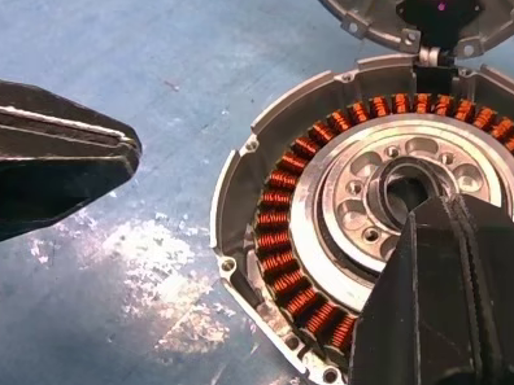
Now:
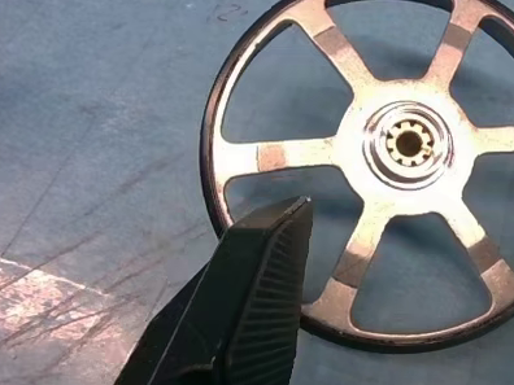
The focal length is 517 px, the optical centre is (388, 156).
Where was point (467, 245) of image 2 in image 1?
out of view
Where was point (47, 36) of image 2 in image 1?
out of view
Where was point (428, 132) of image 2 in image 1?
out of view
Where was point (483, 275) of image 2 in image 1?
out of view
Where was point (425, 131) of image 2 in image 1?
out of view
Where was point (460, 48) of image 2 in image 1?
out of view
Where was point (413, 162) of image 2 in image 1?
out of view
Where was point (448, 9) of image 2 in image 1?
out of view
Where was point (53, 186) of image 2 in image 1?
out of view
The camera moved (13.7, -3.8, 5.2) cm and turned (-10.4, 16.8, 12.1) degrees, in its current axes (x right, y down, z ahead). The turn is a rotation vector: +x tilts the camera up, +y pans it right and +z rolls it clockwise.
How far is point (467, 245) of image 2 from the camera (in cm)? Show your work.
Match in image 1: out of view, so can't triangulate
Depth by eye ≈ 11.2 cm
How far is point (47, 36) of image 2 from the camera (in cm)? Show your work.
Match in image 1: out of view, so can't triangulate
Depth by eye ≈ 15.5 cm
